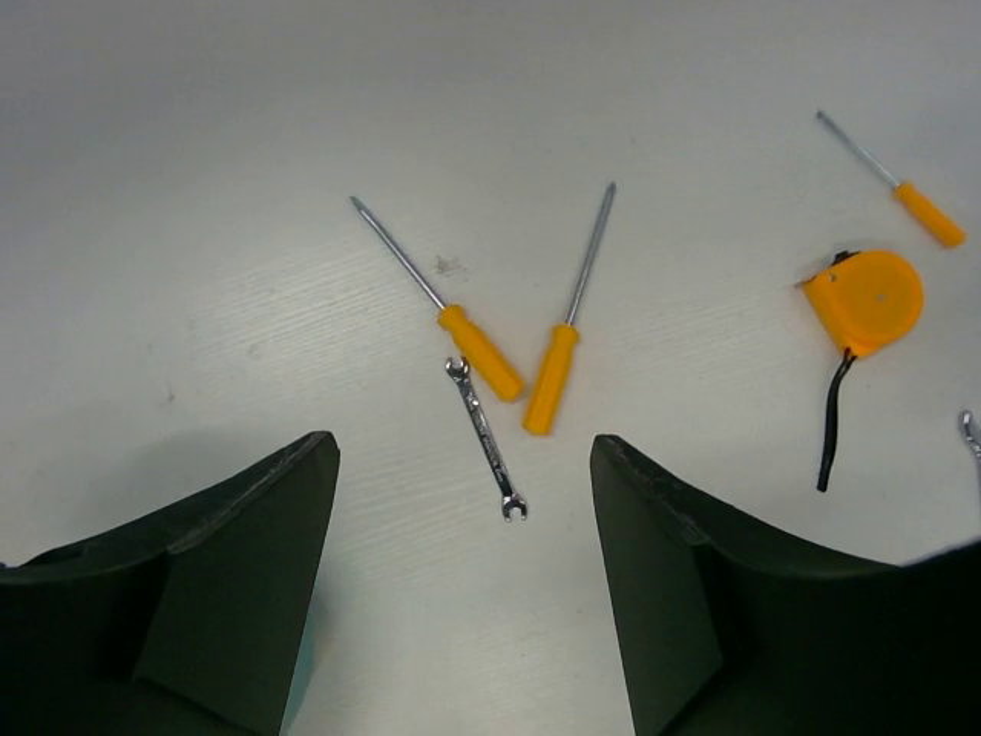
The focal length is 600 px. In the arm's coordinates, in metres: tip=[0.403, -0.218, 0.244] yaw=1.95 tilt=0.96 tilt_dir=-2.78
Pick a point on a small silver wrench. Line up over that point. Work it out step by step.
Small silver wrench: pixel (488, 437)
Where the gripper would land: (467, 431)
Offset right in the image ≈ 0.012 m
Offset up in the image ≈ -0.004 m
Image right, in the arm's axes = (cos(yaw), sin(yaw)) = (cos(1.95), sin(1.95)) = (-0.370, 0.929)
Image up, in the arm's axes = (-sin(yaw), cos(yaw)) = (-0.929, -0.370)
Move = offset right × image right + offset up × image up = 0.012 × (-0.370, 0.929) + (-0.004) × (-0.929, -0.370) = (-0.001, 0.013) m
New position = tip + move = (0.403, -0.218) + (-0.001, 0.013) = (0.402, -0.205) m
Distance to move = √((-0.001)² + 0.013²) = 0.013 m
Lined up before the move (within 0.02 m)? 0.013 < 0.02, so yes
